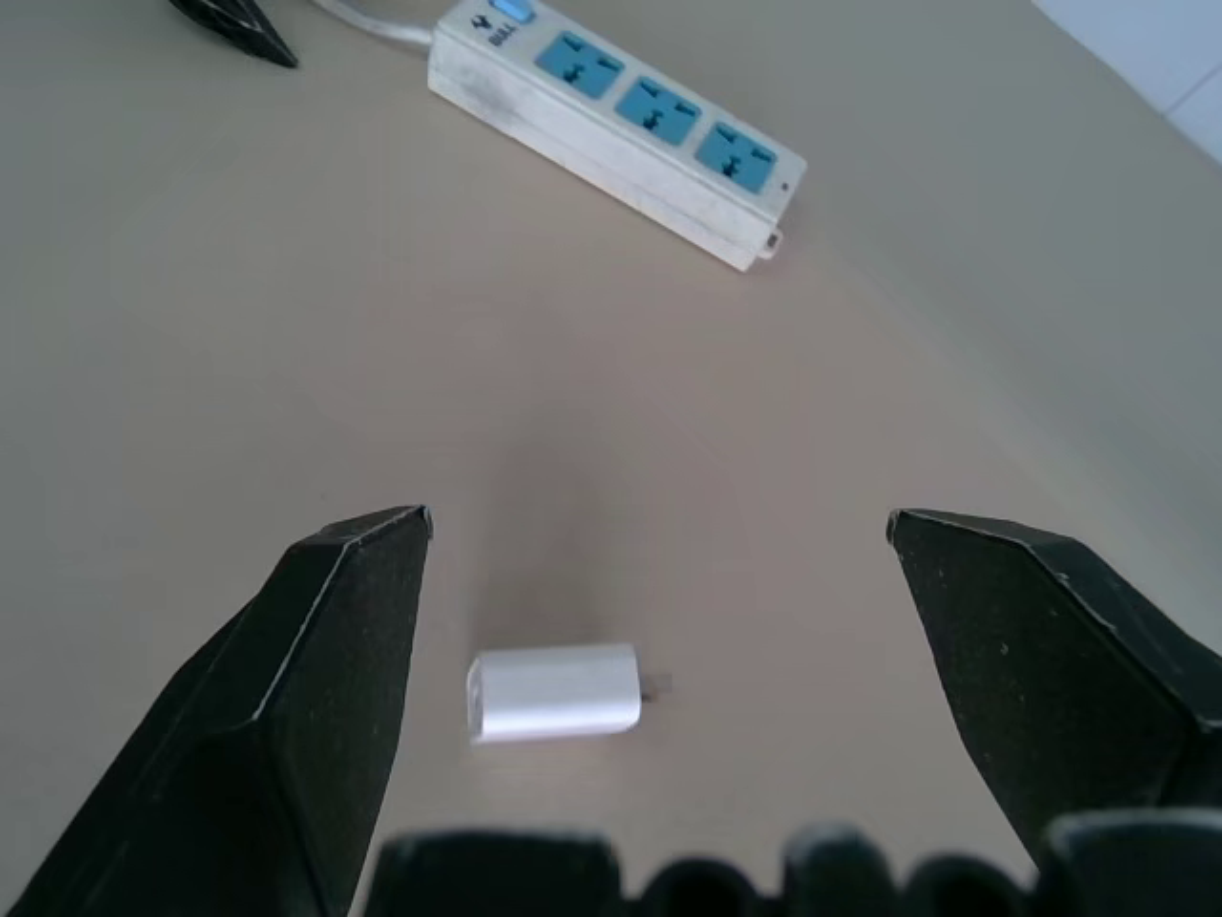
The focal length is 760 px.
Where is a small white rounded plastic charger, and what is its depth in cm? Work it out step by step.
Pixel: (554, 692)
Edge pixels: (551, 649), (556, 737)
Size in pixels = √((556 − 551)² + (737 − 649)²) = 88 px
Real size ≈ 2.5 cm
Depth = focal length × real size / size in pixels = 760 × 2.5 / 88 = 21.6 cm
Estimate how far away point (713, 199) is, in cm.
32.9
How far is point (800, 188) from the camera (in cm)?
40.1
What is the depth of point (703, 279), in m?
0.35
